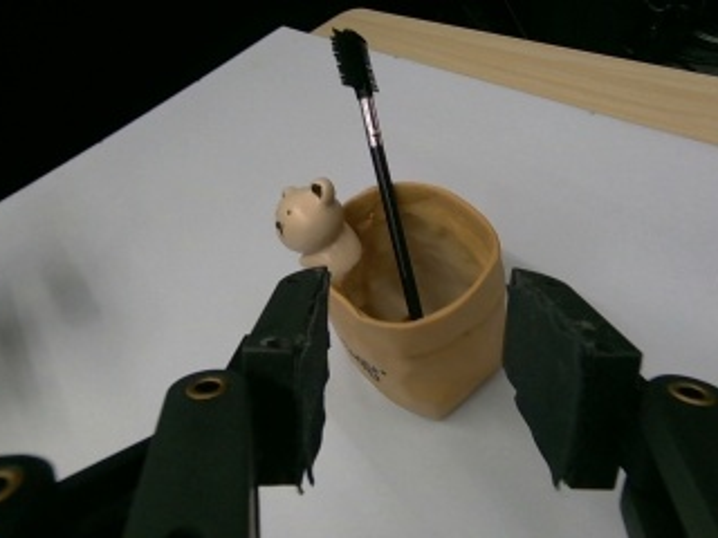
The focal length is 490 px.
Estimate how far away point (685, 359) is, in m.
0.207
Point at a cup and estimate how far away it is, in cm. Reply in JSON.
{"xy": [422, 321], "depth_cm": 16.3}
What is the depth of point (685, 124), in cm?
32.8
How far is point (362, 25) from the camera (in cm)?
56.8
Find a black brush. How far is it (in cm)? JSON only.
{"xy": [382, 158], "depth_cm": 19.8}
